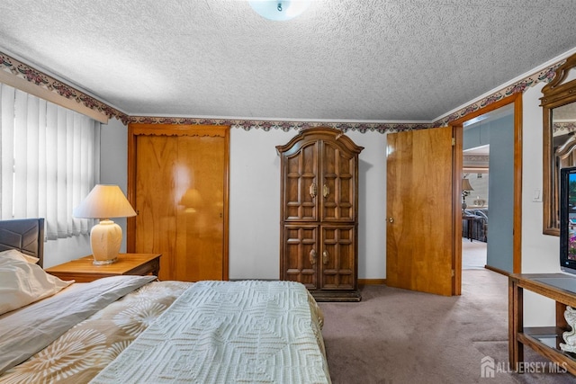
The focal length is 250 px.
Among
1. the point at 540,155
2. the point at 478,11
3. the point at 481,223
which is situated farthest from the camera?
the point at 481,223

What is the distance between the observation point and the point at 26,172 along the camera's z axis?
2.00 metres

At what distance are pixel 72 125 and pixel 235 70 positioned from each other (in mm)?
1723

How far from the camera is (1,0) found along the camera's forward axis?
139cm

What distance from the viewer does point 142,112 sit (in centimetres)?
338

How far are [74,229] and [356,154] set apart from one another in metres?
3.14

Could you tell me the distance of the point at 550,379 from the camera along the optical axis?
1.71 metres

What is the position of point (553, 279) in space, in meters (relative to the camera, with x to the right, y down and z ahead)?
(1.85, 0.61, 1.74)

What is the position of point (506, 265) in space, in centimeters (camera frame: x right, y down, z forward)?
(349, 118, 400)

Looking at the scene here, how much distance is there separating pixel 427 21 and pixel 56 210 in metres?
3.28

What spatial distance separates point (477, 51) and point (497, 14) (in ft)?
1.34

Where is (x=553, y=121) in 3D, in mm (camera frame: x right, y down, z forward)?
(2102, -557, 1981)

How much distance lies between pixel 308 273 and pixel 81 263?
7.45ft

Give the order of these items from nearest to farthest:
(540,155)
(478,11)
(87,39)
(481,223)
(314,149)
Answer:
(478,11) < (87,39) < (540,155) < (314,149) < (481,223)

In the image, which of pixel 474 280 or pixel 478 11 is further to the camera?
pixel 474 280

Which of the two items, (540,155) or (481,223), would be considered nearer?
(540,155)

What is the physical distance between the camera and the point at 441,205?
3135mm

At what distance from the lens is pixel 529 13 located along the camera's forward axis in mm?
1454

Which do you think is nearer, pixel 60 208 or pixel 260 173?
pixel 60 208

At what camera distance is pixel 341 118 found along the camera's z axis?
3494 millimetres

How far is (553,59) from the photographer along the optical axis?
1.95m

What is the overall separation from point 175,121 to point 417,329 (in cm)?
374

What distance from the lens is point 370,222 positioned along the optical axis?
11.8 feet
